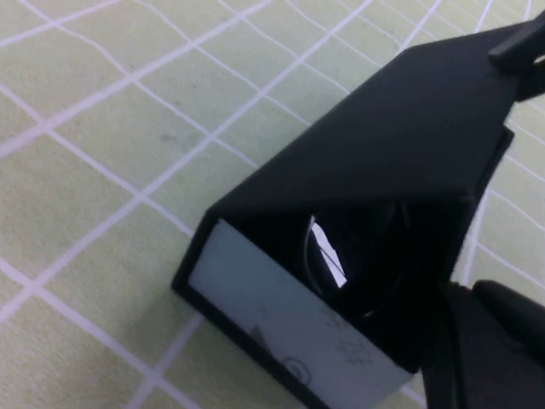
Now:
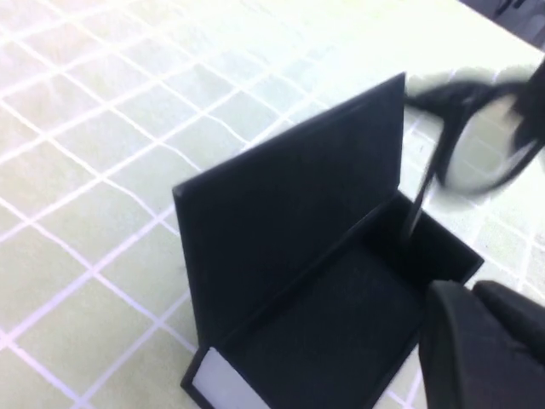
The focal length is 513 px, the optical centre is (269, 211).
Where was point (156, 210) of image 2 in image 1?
[127, 67]
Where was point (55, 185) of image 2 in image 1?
out of view
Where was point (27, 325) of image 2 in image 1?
out of view
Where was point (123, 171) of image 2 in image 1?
[82, 19]
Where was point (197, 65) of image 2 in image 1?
out of view
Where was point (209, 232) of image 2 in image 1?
moved
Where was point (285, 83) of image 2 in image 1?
out of view
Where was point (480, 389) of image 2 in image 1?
on the gripper
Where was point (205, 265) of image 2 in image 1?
moved
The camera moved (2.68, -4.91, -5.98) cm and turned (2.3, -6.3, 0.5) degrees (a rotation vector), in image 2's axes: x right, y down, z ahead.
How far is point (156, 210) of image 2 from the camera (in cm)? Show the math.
Same point in image 1: (127, 67)
Lens distortion: small
Corrected for the turn = (127, 67) rotated by (-2.3, 6.3, -0.5) degrees = (186, 93)
Disparity in y = 93 - 210 = -117 px
Pixels from centre = 93 - 211 = -118 px
Depth = (focal length * move down - pixels from centre * move ahead) / disparity = (513 * (-4.91) - (-118) * (-5.98)) / (-117) = (-2518.83 - 705.64) / (-117) = -3224.47 / (-117) = 27.6 cm
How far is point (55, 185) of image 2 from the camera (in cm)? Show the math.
Same point in image 1: out of view, so can't triangulate
Depth by eye ≈ 26.9 cm
